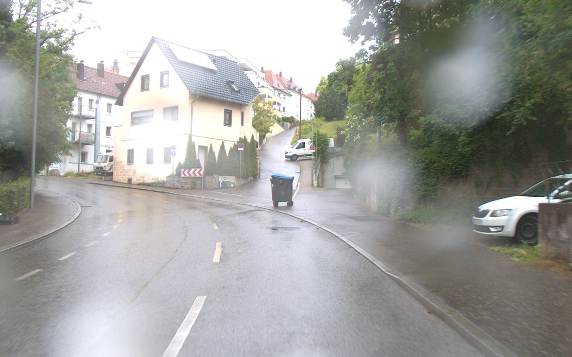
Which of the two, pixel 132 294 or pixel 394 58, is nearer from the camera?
pixel 132 294

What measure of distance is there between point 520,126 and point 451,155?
240 cm

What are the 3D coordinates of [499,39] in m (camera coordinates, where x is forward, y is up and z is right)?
(5.59, 1.32, 2.12)

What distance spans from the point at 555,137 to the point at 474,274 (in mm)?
11031

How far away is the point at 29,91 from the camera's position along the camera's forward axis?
24037 millimetres

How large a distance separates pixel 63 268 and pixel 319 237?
667 cm

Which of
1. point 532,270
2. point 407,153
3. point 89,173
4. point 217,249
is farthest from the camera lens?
point 89,173

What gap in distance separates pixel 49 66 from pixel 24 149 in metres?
3.84

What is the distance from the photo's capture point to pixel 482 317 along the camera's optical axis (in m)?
5.85

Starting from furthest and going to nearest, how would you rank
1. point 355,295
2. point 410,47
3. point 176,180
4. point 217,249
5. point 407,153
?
point 176,180
point 407,153
point 410,47
point 217,249
point 355,295

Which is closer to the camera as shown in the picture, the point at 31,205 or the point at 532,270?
the point at 532,270

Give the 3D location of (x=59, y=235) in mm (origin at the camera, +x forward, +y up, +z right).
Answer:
(14659, -1418, -5860)

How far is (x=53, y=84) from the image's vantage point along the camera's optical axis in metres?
26.6

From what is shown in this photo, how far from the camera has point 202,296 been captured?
7356 millimetres

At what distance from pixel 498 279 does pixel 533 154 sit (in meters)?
11.2

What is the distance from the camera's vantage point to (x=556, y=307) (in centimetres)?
632

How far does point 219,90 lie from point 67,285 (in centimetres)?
3980

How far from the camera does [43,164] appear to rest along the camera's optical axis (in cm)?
2674

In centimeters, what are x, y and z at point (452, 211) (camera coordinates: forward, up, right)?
(1811, -101, 535)

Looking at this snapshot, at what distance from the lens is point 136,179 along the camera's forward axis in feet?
158

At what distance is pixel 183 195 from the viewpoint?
36316mm

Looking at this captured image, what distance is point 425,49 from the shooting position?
2016cm
